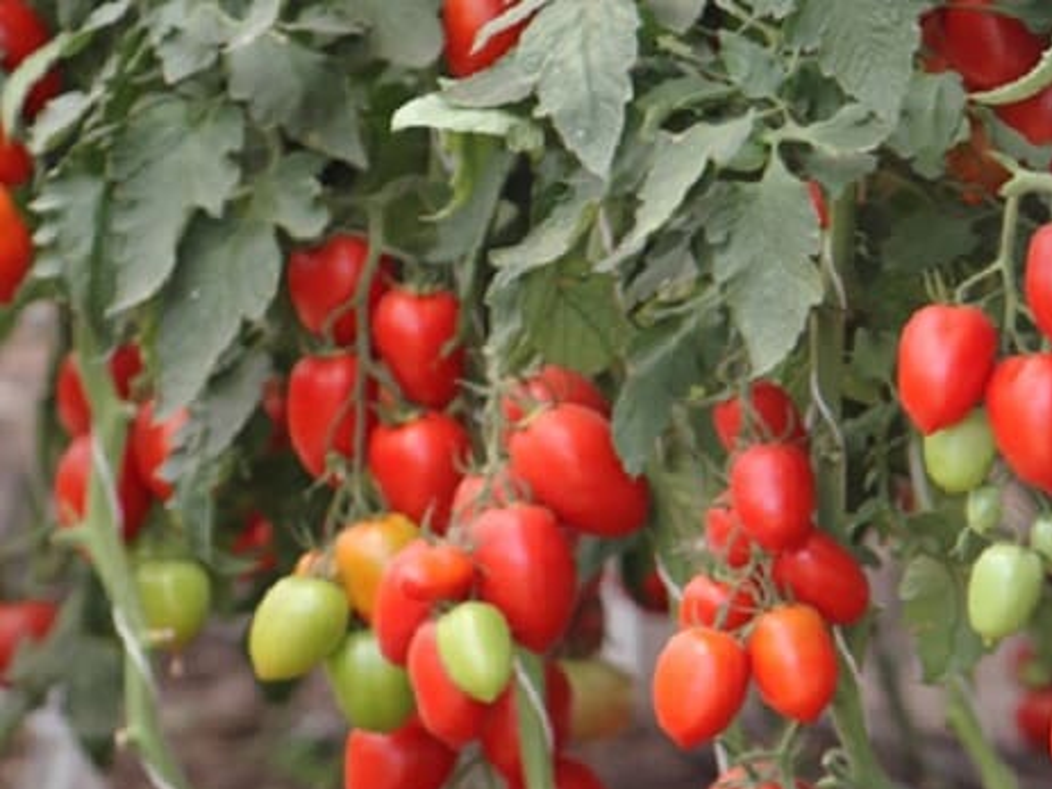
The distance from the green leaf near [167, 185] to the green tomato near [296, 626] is 0.23m.
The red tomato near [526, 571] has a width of 0.05m.
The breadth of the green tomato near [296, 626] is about 0.04m.
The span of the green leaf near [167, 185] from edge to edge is 0.06m.
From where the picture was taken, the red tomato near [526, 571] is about 1.77m away.
